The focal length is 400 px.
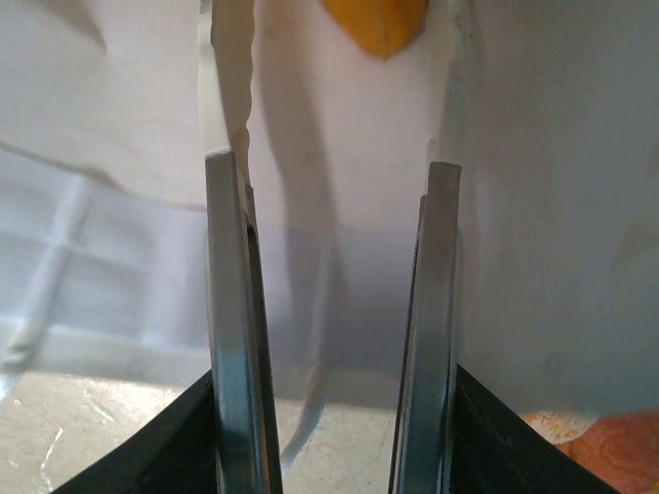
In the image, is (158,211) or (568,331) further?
(568,331)

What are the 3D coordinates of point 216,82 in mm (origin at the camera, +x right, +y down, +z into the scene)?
(-26, -38, 93)

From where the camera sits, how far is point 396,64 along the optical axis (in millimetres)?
220

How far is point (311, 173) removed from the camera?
217mm

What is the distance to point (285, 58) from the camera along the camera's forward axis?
0.669 ft

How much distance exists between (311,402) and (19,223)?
0.177 metres

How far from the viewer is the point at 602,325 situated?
0.847 ft

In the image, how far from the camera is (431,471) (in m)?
0.071

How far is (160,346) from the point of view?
210 millimetres

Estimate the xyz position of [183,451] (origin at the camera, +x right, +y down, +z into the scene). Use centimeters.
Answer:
(-2.4, 3.4, 6.5)

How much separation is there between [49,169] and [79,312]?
69 mm

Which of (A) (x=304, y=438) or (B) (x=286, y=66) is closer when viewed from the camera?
(B) (x=286, y=66)

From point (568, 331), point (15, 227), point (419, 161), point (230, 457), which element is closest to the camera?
point (230, 457)

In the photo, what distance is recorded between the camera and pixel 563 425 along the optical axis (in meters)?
0.253

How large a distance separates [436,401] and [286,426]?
187mm

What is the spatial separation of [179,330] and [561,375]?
236mm

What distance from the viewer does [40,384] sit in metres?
0.197

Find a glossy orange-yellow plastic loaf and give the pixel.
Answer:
[376, 23]
